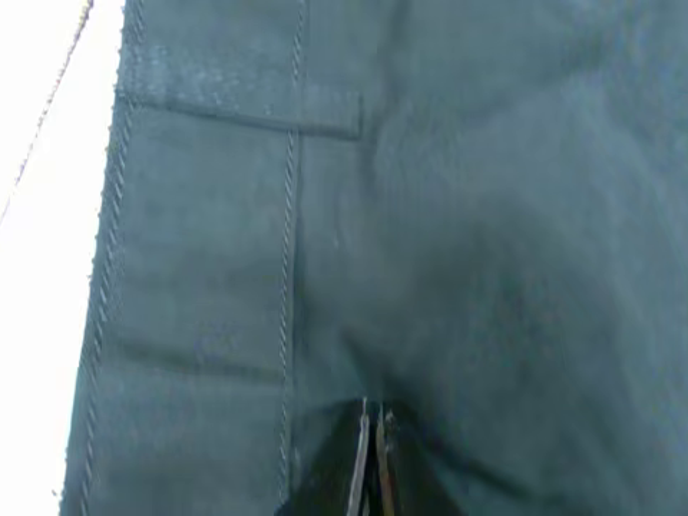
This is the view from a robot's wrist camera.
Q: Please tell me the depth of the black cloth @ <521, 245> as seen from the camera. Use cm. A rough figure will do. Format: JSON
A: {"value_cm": 13}
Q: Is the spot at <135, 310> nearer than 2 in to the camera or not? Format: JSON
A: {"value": false}
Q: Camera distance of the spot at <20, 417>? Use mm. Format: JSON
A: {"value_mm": 89}
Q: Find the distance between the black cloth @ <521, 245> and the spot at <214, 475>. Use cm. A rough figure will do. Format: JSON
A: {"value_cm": 9}
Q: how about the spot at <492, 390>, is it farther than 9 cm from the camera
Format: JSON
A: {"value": true}
